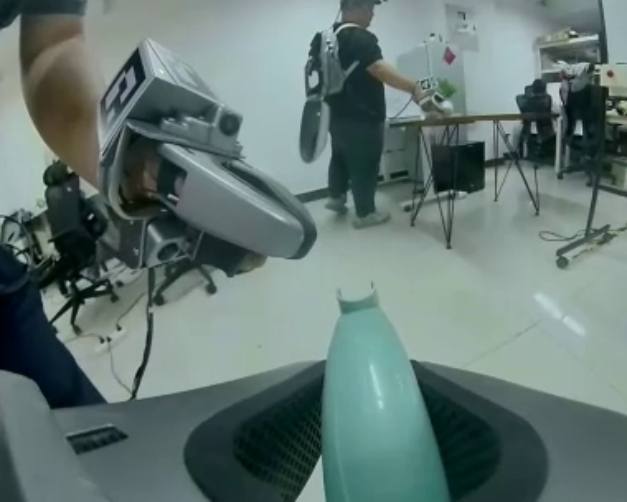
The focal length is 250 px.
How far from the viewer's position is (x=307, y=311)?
5.176 ft

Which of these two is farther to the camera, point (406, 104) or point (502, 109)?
point (502, 109)

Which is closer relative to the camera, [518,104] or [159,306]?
[159,306]

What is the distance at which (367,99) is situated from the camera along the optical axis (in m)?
1.783

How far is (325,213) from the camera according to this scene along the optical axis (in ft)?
10.394

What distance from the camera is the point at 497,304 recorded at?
112.0 cm

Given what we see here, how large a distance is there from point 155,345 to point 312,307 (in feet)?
3.698

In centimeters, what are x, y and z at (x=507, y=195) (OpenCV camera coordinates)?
(227.4, -63.2, 233.8)

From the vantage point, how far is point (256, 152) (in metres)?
3.437

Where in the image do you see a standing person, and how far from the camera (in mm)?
(360, 93), 1757 mm

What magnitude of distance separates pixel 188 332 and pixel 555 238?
9.231 ft

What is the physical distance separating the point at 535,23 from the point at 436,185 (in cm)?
464.0

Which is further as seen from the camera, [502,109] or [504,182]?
[502,109]

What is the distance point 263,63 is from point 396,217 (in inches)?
108.63

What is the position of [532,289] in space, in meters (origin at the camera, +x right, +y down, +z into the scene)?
(1.241, 0.258, 1.099)

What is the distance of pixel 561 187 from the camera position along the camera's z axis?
2131 mm

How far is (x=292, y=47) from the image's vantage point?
9.342 ft

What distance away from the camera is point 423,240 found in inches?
77.77

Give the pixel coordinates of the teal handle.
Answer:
[370,458]
